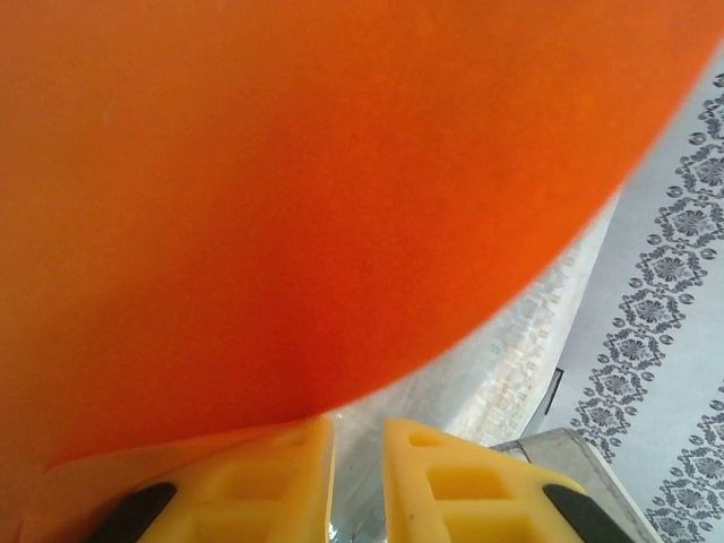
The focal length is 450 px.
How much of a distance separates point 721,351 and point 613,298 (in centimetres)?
12.8

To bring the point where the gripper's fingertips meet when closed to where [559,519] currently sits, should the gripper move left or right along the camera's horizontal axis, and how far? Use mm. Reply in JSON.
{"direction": "right", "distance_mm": 25}

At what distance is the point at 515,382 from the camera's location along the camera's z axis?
32.1 cm

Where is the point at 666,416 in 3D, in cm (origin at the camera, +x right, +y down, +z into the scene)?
(41.7, 18.9, 58.7)

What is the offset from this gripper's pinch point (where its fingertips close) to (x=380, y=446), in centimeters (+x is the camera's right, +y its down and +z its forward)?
(0.7, 2.0, 4.6)

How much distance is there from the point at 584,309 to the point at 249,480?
0.628 metres

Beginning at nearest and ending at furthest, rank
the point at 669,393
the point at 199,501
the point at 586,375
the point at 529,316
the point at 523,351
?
the point at 199,501
the point at 529,316
the point at 523,351
the point at 669,393
the point at 586,375

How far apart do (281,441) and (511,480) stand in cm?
3.8

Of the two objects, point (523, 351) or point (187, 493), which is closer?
point (187, 493)

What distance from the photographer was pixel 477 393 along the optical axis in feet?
0.764

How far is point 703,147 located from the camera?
0.481m

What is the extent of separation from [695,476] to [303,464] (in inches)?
28.96

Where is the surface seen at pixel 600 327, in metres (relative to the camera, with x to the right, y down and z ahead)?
(0.334, 0.071, 0.601)

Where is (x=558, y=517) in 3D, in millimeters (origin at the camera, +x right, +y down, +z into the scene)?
(26, 31, 56)

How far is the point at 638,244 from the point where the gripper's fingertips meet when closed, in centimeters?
57.5

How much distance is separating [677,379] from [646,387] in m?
0.038

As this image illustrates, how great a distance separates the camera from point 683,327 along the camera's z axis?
54.4cm

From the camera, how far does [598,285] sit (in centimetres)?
58.5

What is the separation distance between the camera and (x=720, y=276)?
0.507m

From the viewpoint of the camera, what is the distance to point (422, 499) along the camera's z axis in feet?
0.198

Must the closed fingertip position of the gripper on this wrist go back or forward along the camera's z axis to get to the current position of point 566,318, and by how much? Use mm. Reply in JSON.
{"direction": "forward", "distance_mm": 353}

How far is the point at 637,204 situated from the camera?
531mm

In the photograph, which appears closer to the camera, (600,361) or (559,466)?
(559,466)

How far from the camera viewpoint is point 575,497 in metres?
0.061

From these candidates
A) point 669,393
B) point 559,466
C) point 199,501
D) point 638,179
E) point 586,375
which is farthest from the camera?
point 586,375

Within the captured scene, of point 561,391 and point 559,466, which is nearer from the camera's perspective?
point 559,466

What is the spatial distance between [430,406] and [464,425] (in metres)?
0.075
